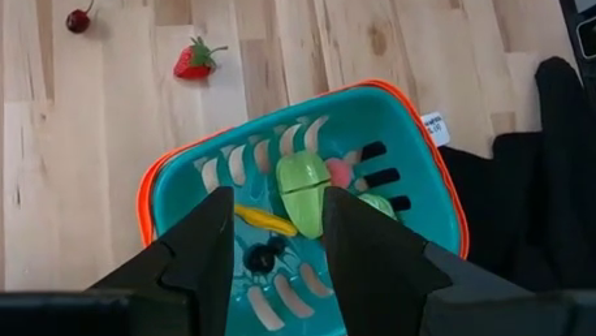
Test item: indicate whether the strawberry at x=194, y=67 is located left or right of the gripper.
Left, I think.
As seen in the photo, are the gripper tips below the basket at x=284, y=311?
No.
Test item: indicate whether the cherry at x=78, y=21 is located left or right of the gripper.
Left, I think.
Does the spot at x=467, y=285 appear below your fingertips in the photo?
Yes.
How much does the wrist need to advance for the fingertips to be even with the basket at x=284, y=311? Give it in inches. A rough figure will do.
Close to 7 in.
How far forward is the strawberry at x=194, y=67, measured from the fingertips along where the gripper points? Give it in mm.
Roughly 293 mm.
